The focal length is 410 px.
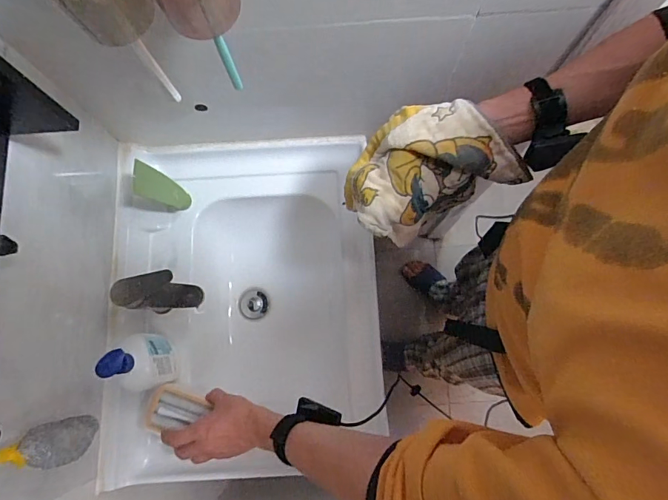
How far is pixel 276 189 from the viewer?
83.0 centimetres

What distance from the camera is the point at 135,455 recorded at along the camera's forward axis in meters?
0.704

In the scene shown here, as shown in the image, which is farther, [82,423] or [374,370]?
[374,370]

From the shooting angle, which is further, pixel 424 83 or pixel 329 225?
pixel 329 225

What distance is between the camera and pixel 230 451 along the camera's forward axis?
626 mm

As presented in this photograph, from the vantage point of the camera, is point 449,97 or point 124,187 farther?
point 124,187

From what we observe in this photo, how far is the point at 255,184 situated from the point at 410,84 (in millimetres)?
355

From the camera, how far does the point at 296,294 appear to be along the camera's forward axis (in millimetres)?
902

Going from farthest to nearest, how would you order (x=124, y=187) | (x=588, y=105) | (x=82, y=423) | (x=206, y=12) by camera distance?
(x=124, y=187) > (x=82, y=423) > (x=588, y=105) > (x=206, y=12)

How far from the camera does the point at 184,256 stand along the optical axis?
839 millimetres

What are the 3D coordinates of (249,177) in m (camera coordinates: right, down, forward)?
(-0.169, -0.146, 0.829)

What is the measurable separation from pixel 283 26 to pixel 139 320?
0.560 metres

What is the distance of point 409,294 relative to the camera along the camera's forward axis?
1524 millimetres

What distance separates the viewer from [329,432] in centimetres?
53.8

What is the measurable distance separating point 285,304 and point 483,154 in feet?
1.788

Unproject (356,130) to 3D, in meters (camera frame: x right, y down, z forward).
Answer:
(0.043, -0.229, 0.790)

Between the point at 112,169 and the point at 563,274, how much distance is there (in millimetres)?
763

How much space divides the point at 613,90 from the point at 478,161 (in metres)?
0.165

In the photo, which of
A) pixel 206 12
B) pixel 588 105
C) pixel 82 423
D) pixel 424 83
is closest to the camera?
pixel 206 12

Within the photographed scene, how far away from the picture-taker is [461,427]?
0.394 metres

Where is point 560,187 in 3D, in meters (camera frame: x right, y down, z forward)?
(0.227, -0.063, 0.414)

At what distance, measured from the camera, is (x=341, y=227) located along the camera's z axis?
0.836 m

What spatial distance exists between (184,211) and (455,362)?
63.2 centimetres
